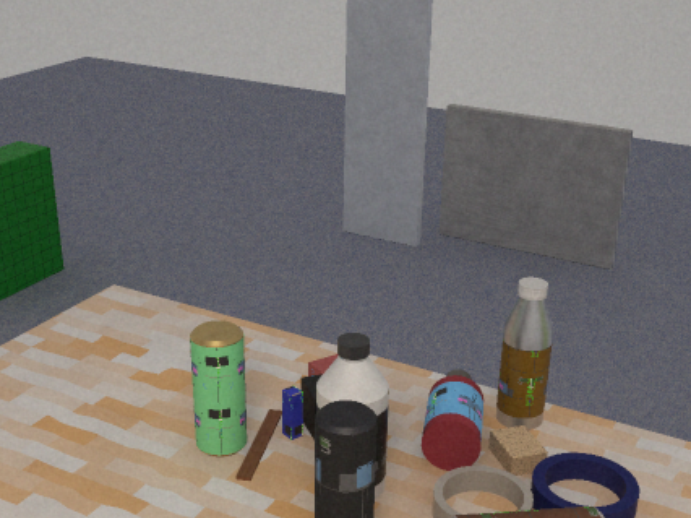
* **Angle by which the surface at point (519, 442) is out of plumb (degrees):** 90
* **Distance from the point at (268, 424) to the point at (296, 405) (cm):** 5
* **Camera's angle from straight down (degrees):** 67
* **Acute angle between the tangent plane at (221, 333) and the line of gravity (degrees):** 88
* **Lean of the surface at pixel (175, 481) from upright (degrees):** 90
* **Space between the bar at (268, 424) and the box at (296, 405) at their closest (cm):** 1
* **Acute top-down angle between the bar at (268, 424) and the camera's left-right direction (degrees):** 79
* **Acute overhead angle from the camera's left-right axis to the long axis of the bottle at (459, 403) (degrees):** 81
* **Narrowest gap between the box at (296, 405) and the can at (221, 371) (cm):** 4
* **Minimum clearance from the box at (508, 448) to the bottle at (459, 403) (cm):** 1
